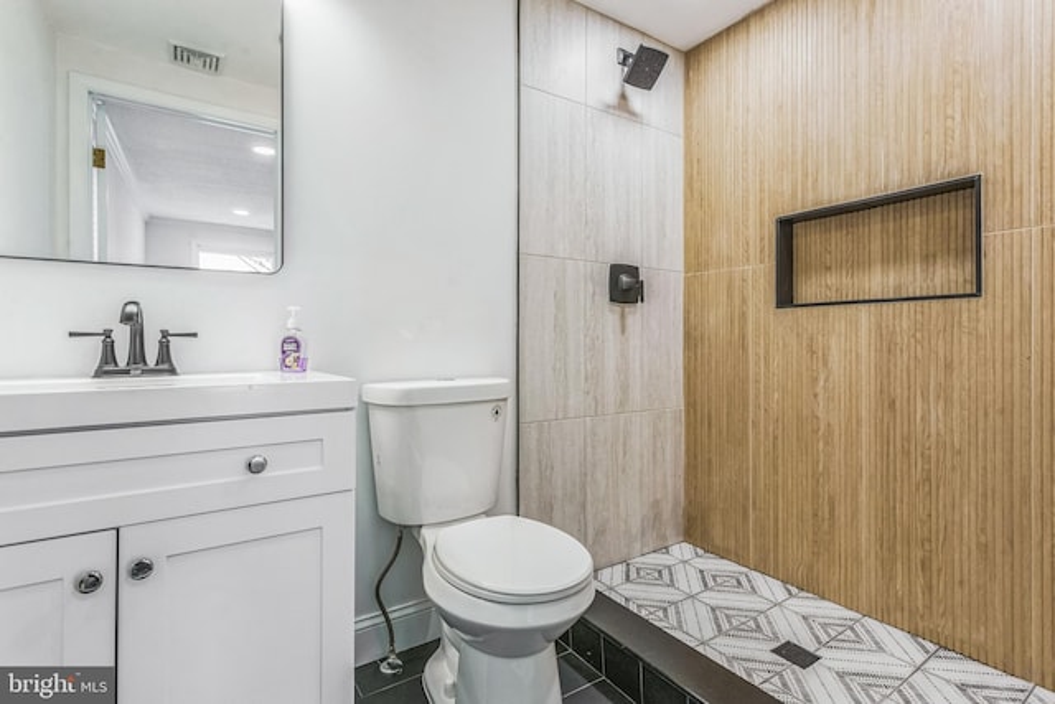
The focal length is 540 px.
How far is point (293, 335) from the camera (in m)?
1.459
